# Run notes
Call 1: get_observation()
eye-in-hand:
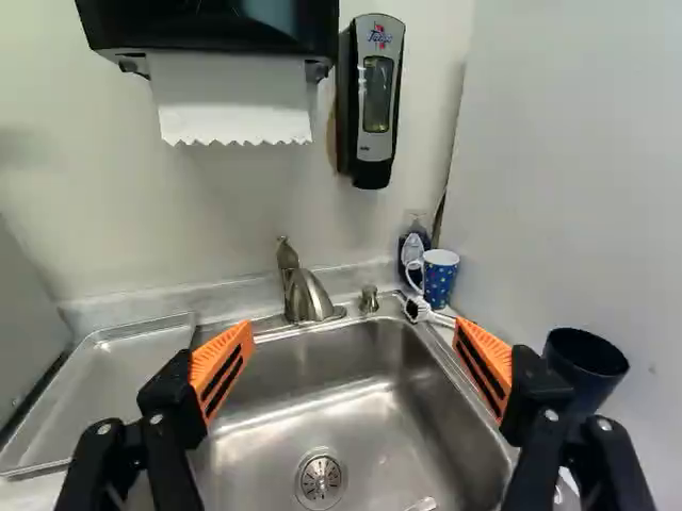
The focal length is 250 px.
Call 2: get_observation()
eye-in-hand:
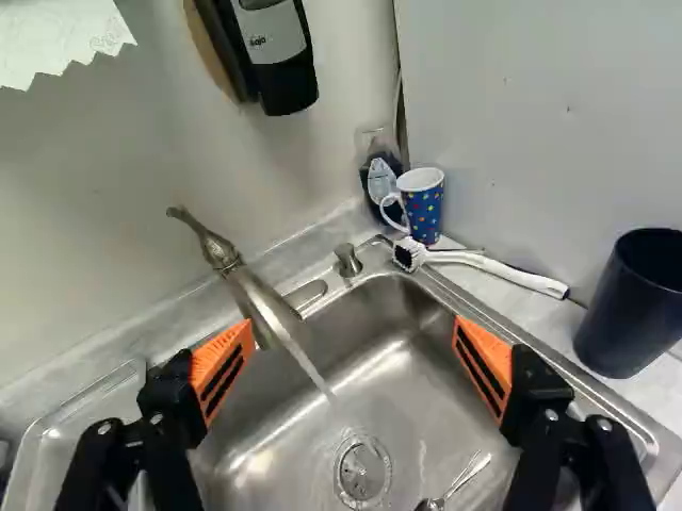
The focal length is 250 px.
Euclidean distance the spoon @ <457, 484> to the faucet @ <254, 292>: 18.5 inches
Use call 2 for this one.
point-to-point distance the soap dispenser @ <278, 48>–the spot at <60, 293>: 19.6 inches
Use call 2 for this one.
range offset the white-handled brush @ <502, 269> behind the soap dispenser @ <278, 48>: 4.5 inches
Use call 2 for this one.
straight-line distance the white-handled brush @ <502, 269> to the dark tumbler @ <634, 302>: 8.3 inches
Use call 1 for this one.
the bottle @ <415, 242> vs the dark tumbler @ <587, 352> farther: the bottle
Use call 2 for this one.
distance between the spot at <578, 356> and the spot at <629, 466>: 12.5 inches
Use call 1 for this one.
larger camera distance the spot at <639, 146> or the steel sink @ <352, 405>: the steel sink @ <352, 405>
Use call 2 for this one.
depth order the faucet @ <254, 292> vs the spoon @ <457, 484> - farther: the spoon
